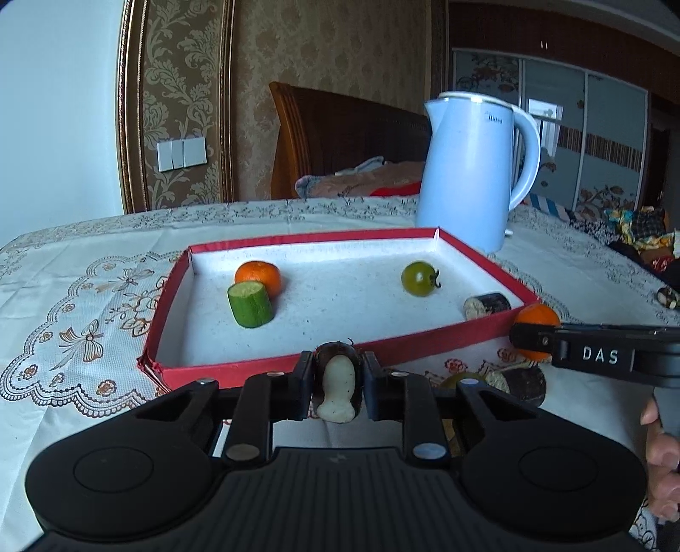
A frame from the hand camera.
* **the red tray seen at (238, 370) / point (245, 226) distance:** 35 cm
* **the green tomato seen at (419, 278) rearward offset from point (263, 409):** 22 cm
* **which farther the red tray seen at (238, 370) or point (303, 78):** Point (303, 78)
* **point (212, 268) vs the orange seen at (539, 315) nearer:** The orange seen at (539, 315)
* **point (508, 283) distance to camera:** 30 cm
